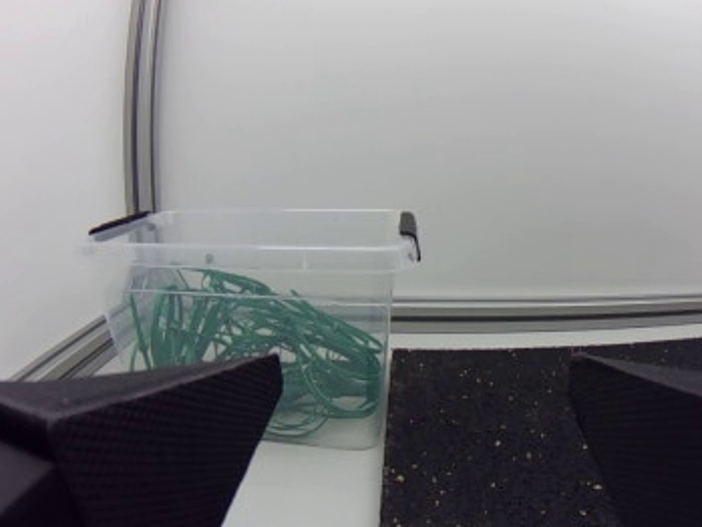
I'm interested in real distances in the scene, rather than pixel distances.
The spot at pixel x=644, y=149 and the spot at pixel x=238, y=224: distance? 56.1 cm
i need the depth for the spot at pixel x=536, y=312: 58.6 cm
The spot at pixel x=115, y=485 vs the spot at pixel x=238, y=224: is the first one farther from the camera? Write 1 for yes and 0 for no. 0
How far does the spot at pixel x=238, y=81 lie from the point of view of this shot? 59.7 cm
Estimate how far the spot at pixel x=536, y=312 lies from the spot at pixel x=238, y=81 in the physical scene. 52.8 cm
